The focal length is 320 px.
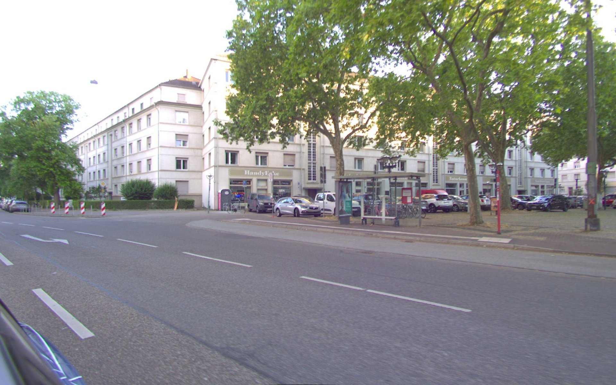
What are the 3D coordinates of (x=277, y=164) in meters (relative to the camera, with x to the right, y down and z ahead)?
(-3.14, -3.16, 38.53)

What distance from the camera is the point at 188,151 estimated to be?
4275cm

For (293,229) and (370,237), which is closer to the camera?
(370,237)

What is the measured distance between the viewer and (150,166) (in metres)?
43.7

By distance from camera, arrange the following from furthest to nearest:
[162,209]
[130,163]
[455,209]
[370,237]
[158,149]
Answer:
[130,163] > [158,149] > [162,209] > [455,209] > [370,237]

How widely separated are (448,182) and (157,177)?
43224mm

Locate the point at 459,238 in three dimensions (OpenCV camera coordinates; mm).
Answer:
(5663, 1641, 11561)

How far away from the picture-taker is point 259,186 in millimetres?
37817

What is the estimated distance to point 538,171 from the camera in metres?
61.6

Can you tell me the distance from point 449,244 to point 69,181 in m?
53.7

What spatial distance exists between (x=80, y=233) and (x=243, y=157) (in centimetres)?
2350

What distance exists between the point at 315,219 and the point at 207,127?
81.4 feet

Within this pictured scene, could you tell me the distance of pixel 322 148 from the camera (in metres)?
41.2

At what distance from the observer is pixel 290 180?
1546 inches

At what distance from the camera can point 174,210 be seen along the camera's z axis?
34.2 meters

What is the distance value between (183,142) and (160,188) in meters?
9.26

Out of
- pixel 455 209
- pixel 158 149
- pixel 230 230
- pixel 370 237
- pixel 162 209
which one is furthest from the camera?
pixel 158 149

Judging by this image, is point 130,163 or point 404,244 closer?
point 404,244

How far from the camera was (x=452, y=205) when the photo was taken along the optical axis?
1073 inches

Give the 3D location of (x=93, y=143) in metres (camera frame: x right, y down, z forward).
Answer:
(-42.32, -9.37, 64.73)

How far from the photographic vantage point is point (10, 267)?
6.92 m

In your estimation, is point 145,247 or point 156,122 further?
point 156,122

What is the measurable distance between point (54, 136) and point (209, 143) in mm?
23900
